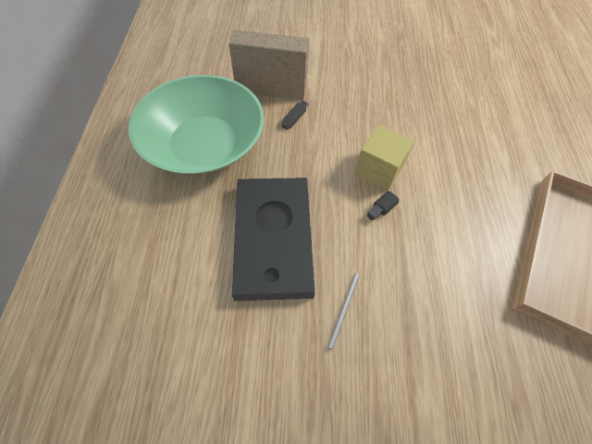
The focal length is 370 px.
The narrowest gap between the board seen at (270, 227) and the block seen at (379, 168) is 48 millimeters.
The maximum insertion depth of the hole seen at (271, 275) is 4 millimeters.
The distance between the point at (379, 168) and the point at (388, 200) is 29 millimeters.
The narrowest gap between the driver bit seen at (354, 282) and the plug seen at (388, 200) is 52 millimeters.
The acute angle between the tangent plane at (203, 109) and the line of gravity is 50°.
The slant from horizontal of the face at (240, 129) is 40°.
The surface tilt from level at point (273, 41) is 0°.
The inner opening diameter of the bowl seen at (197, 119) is 115 millimeters.
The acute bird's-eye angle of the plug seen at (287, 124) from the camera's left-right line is 58°.
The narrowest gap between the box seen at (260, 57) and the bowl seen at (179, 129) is 16 millimeters.
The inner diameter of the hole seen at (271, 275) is 12 millimeters.
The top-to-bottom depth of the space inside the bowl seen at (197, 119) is 27 millimeters.
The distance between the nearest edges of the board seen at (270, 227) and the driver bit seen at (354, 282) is 23 millimeters.
